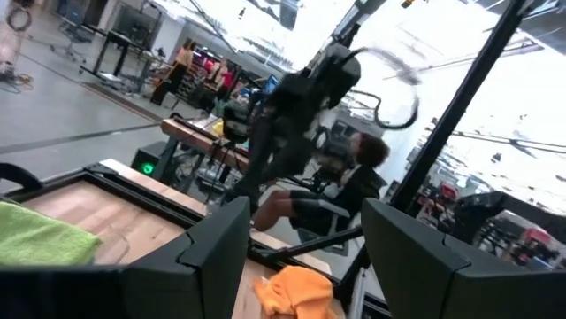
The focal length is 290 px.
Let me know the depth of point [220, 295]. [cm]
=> 7.1 cm.
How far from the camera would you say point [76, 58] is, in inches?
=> 207.2 in.
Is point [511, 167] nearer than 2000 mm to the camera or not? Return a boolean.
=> False
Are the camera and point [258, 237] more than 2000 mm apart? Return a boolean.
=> False
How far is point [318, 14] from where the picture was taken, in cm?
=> 506.1 cm.
